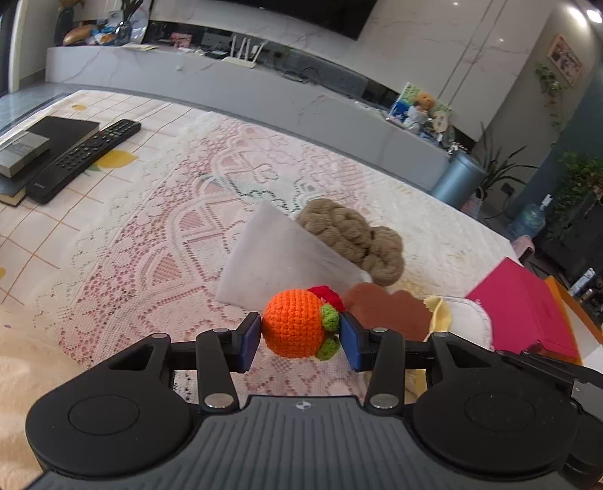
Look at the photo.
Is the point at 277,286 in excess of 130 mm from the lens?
yes
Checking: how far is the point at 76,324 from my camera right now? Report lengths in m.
about 0.160 m
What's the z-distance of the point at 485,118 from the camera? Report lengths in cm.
about 159.0 cm
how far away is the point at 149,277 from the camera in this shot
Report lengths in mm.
about 216 mm
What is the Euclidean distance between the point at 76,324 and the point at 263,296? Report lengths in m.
about 0.161 m
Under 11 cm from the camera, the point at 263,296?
no
